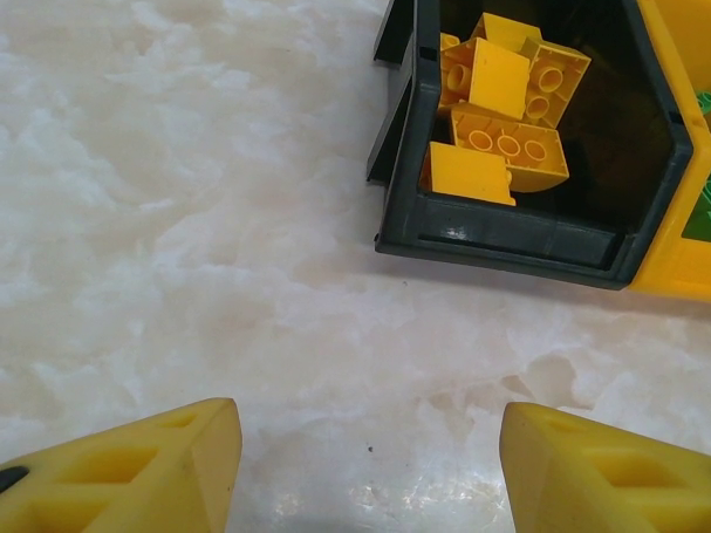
So if I just push forward from here, do I pass within 4 centimetres of the black bin at x=504, y=239?
No.

How far forward must the end effector still travel before its fingertips come level with the black bin at x=504, y=239?
Roughly 11.1 centimetres.

